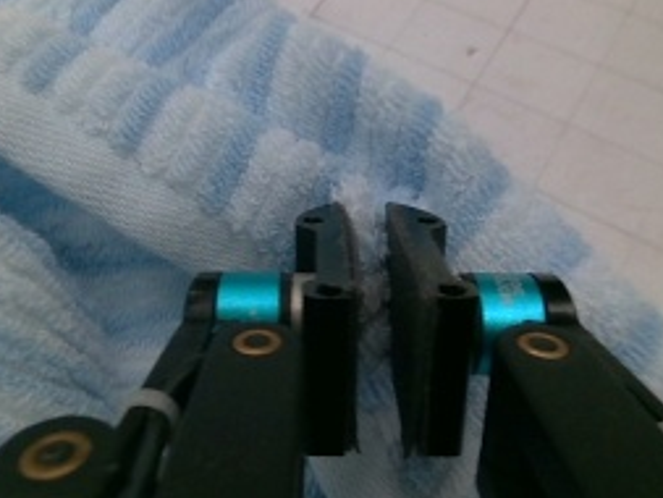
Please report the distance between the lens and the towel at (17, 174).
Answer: Approximately 10.1 cm
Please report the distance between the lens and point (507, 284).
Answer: Approximately 8.1 cm
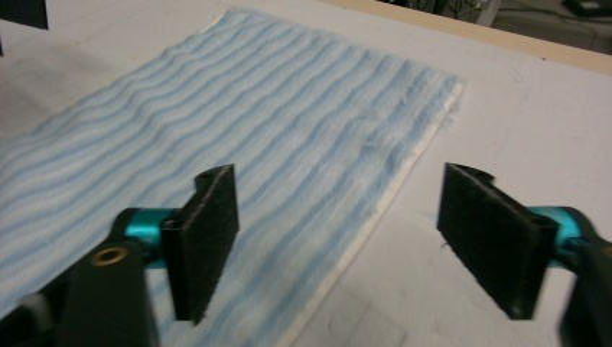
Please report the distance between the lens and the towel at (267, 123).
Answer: Approximately 23.1 cm
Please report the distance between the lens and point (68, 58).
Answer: Approximately 31.1 cm
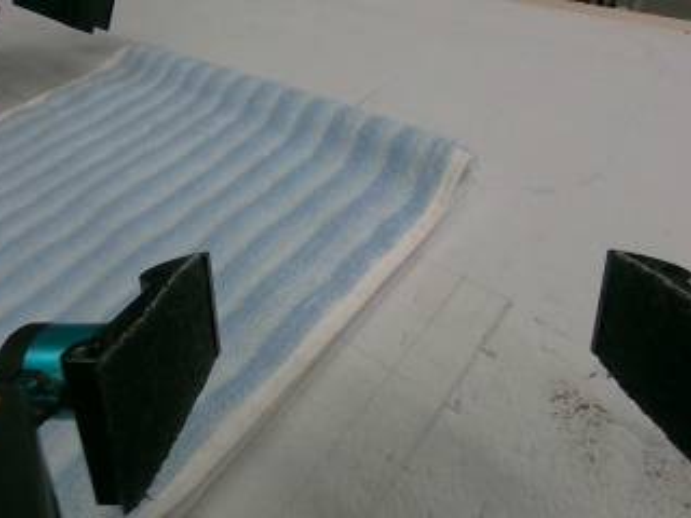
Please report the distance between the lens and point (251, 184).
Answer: Approximately 22.8 cm
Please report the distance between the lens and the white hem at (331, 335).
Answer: Approximately 16.6 cm
